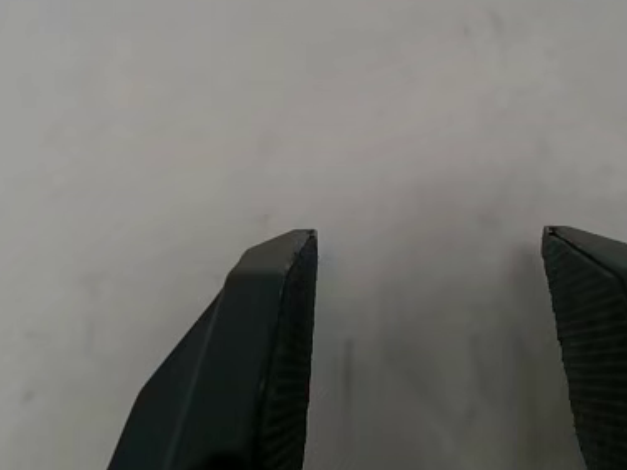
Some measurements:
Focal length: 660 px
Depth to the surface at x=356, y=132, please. 134 mm
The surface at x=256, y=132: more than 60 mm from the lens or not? yes
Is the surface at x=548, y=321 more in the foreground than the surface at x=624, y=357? no
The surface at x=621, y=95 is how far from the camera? 121 mm
